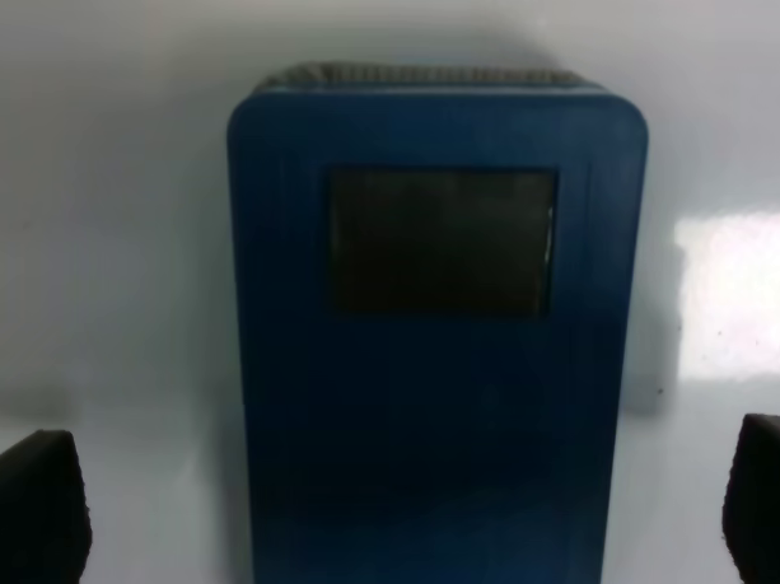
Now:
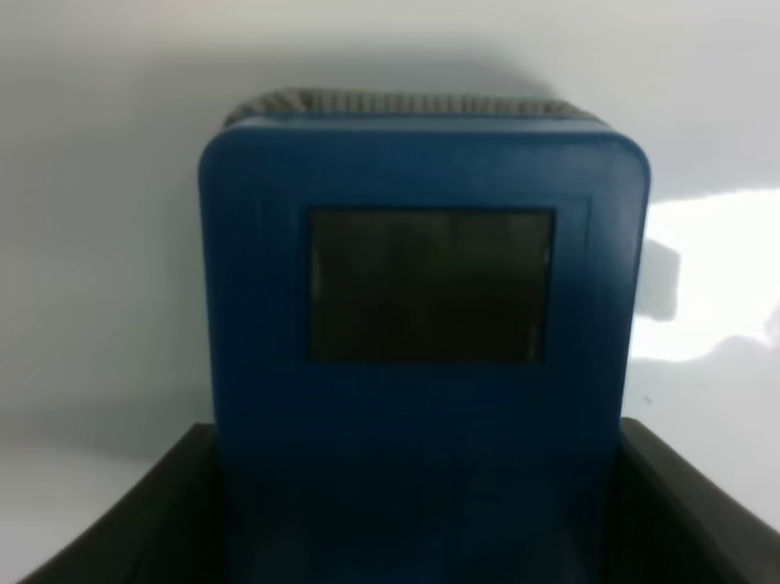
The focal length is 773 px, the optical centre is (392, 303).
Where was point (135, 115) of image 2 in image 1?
[174, 85]
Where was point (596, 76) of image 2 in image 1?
[604, 62]
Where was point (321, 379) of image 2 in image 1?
[335, 325]
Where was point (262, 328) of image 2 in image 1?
[284, 276]
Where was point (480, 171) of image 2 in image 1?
[487, 137]
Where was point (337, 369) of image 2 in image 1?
[351, 317]
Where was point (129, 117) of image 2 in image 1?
[168, 87]
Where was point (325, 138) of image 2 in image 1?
[347, 101]
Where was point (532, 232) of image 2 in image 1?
[534, 195]
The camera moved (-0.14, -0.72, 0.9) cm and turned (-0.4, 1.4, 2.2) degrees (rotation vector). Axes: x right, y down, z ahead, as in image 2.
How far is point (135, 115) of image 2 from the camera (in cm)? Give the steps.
Match in image 1: (174, 85)
Lens distortion: small
Corrected for the turn = (174, 85) rotated by (0.4, -1.4, -2.2) degrees = (145, 87)
Parallax in y = 87 − 115 = -28 px
Pixels from centre = 87 − 303 = -216 px
Depth = (focal length × move down − pixels from centre × move ahead) / parallax = (773 × (-0.72) − (-216) × 0.9) / (-28) = (-556.56 − (-194.4)) / (-28) = -362.16 / (-28) = 12.9 cm
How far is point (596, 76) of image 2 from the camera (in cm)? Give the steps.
Match in image 1: (604, 62)
Lens distortion: small
Corrected for the turn = (604, 62) rotated by (0.4, -1.4, -2.2) degrees = (575, 50)
Parallax in y = 50 − 76 = -26 px
Pixels from centre = 50 − 303 = -253 px
Depth = (focal length × move down − pixels from centre × move ahead) / parallax = (773 × (-0.72) − (-253) × 0.9) / (-26) = (-556.56 − (-227.7)) / (-26) = -328.86 / (-26) = 12.6 cm
